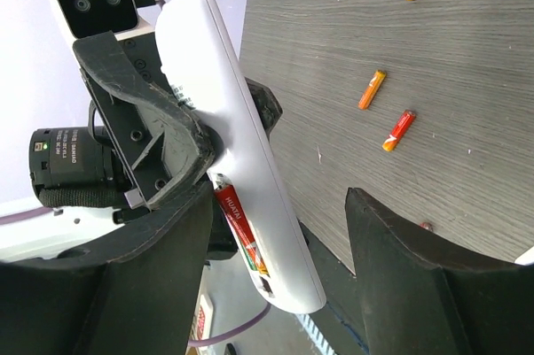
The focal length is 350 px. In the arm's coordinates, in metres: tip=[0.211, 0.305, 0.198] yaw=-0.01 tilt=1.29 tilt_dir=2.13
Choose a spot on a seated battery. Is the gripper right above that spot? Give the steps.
Seated battery: pixel (238, 225)
Spot straight below the gripper: (278, 191)
Gap right in the picture ≈ -0.004 m
Gap up in the picture ≈ -0.014 m
Picture right, in the arm's axes = (cos(yaw), sin(yaw)) = (cos(-0.01), sin(-0.01)) = (1.000, -0.010)
Picture up, in the arm's axes = (-sin(yaw), cos(yaw)) = (0.010, 1.000)
Move = gap right · picture right + gap up · picture up = -0.004 · (1.000, -0.010) + (-0.014) · (0.010, 1.000) = (-0.004, -0.014) m
Goal = tip + move = (0.211, 0.305) + (-0.004, -0.014) = (0.207, 0.291) m
Length of the move = √((-0.004)² + (-0.014)²) = 0.015 m
Lined up (within 0.02 m)? 0.015 < 0.02, so yes
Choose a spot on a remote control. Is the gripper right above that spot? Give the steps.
Remote control: pixel (197, 48)
Spot straight below the gripper: (278, 191)
Gap right in the picture ≈ 0.011 m, after correcting for the viewing angle (in raw pixels, the point is left of the landing spot)
Gap up in the picture ≈ 0.052 m
Picture right, in the arm's axes = (cos(yaw), sin(yaw)) = (cos(-0.01), sin(-0.01)) = (1.000, -0.010)
Picture up, in the arm's axes = (-sin(yaw), cos(yaw)) = (0.010, 1.000)
Move = gap right · picture right + gap up · picture up = 0.011 · (1.000, -0.010) + 0.052 · (0.010, 1.000) = (0.012, 0.052) m
Goal = tip + move = (0.211, 0.305) + (0.012, 0.052) = (0.223, 0.357) m
Length of the move = √(0.012² + 0.052²) = 0.053 m
Lined up (within 0.02 m)? 0.053 ≥ 0.02, so no
